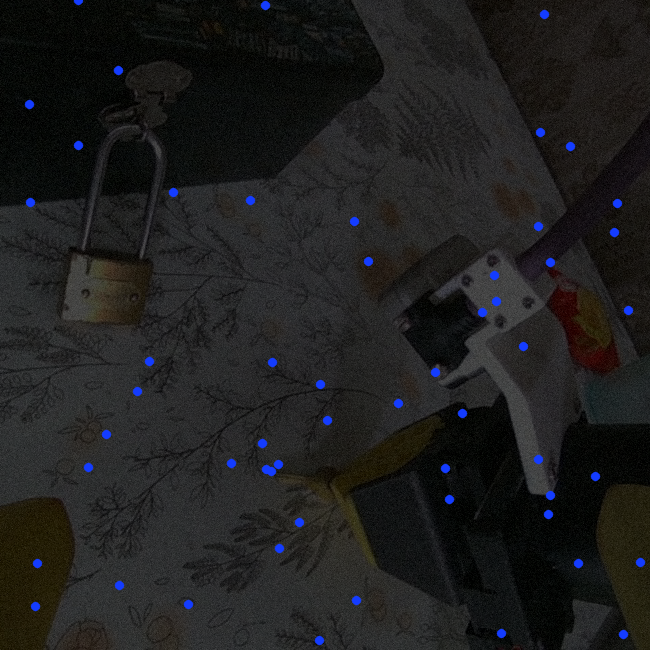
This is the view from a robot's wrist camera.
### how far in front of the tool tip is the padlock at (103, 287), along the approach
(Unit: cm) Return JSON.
{"answer_cm": 10.7}

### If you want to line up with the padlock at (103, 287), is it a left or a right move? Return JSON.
{"answer": "left"}

